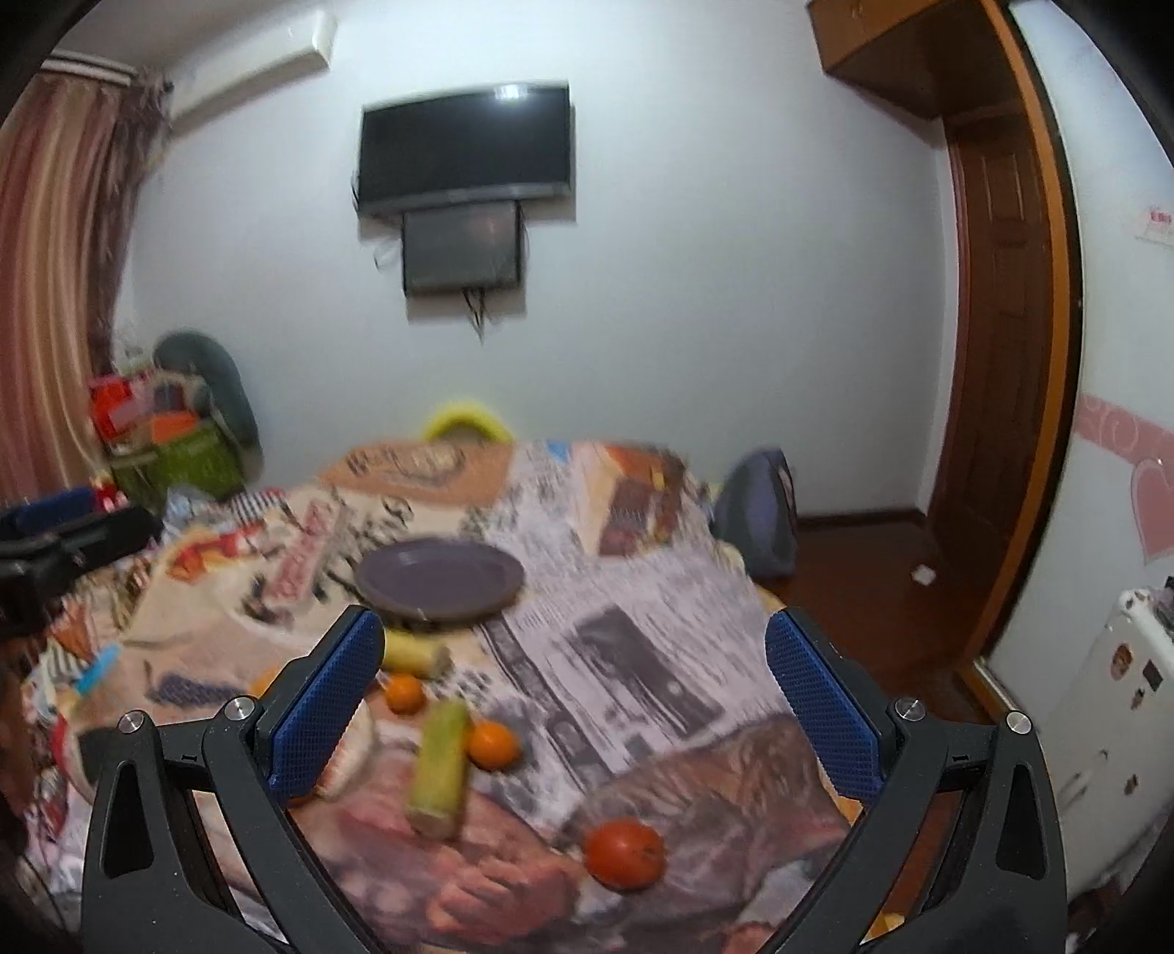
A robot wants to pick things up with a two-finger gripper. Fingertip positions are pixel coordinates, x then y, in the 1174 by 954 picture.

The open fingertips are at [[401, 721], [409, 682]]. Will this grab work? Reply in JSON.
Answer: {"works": true}

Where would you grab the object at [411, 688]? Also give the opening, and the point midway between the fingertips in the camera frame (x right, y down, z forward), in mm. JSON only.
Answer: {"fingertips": [[379, 707], [434, 697]], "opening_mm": 48, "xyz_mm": [-137, 177, 322]}

